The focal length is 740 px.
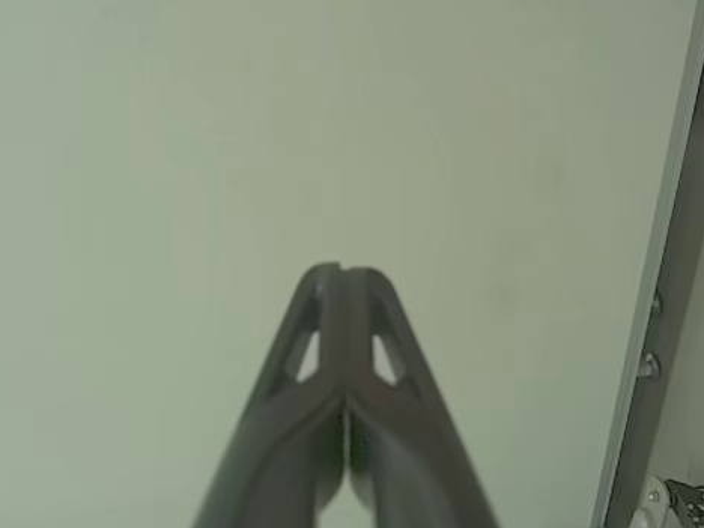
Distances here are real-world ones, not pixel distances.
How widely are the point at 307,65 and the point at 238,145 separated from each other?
0.368 feet

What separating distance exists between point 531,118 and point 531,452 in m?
0.485

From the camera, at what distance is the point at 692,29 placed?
751 millimetres

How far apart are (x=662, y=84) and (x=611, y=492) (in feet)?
2.148

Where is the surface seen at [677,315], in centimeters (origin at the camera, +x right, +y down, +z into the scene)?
(42.4, 6.6, 98.0)

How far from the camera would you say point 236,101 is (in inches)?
29.35

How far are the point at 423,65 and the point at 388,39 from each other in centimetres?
4.5

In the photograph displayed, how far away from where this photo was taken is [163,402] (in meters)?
0.931

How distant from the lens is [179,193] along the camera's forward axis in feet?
2.596

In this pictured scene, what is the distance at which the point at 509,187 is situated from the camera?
2.707 ft

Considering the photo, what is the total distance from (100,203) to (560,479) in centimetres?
73.1

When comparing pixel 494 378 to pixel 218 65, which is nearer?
pixel 218 65

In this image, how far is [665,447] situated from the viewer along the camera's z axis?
104.3cm

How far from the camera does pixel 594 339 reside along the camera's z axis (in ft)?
3.098

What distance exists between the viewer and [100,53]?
708 millimetres

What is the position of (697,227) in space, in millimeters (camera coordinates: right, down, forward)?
(423, -45, 918)

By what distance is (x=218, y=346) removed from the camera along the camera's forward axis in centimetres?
89.7

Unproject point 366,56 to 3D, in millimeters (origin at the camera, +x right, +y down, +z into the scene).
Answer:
(15, -209, 735)

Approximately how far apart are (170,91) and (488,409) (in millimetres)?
576
